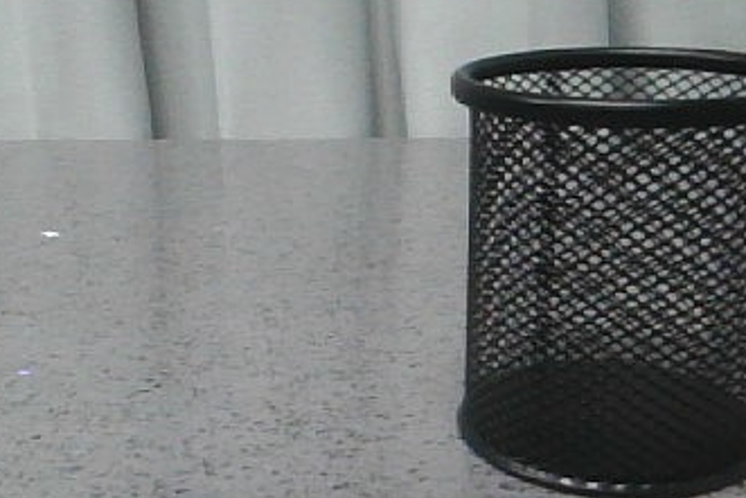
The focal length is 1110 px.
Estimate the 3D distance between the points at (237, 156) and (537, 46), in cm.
18.9
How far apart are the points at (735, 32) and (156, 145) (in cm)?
36.8
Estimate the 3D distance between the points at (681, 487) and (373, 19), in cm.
50.7
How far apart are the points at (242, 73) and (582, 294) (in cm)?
45.3
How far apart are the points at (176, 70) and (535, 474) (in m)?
0.51
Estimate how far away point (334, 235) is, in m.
0.70
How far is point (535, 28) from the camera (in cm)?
64.0
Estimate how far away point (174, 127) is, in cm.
71.5
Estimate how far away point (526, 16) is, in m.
0.64
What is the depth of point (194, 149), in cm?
71.7
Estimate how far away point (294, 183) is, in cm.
68.5
